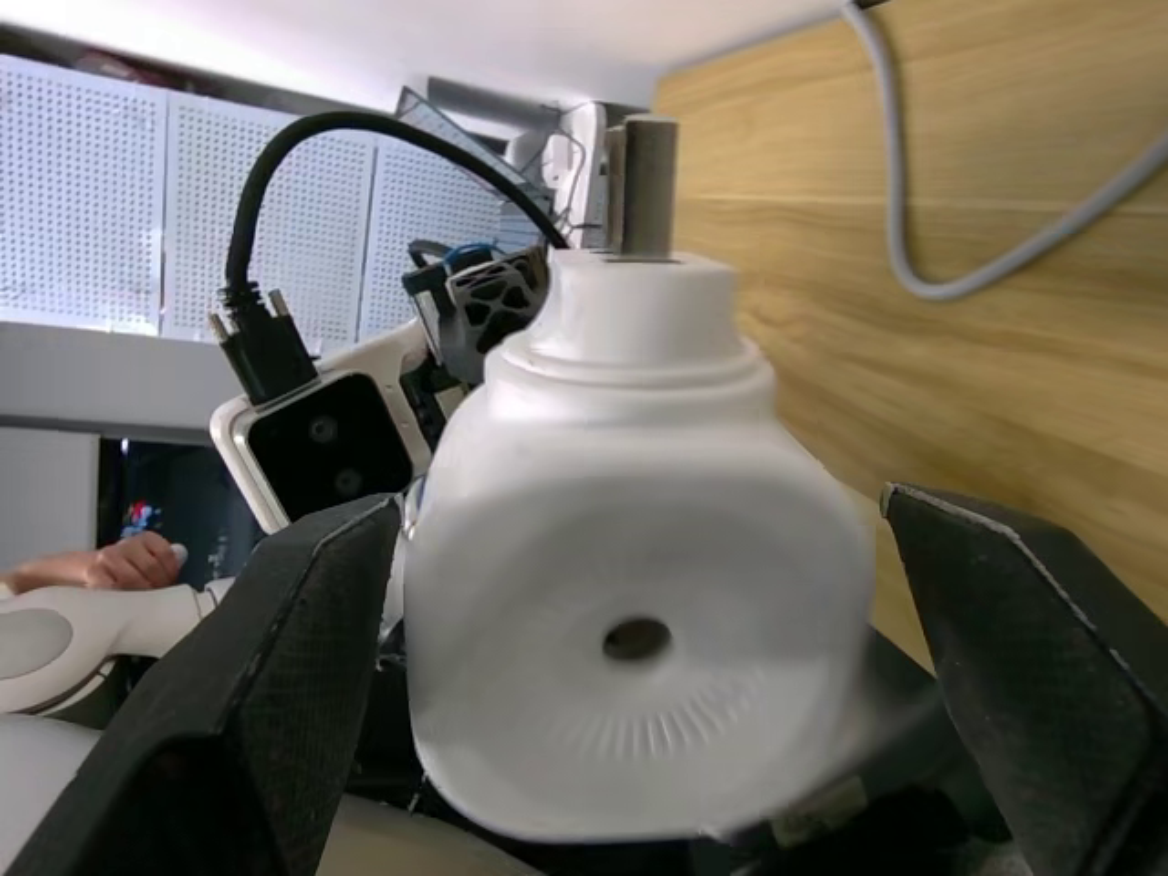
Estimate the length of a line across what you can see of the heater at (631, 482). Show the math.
Physical span ≈ 8.4 cm
Endpoints: (614, 199), (654, 836)
Span in pixels = √((654 - 614)² + (836 - 199)²) = 638 px
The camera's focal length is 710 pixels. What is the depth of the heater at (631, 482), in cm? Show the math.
Distance from the camera = focal length × physical span / span in pixels = 710 × 8.4 / 638 = 9.3 cm
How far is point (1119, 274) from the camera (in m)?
0.251
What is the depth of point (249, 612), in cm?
6.6
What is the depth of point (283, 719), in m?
0.063
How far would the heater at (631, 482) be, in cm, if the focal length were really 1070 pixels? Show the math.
Distance from the camera = focal length × physical span / span in pixels = 1070 × 8.4 / 638 = 14.1 cm
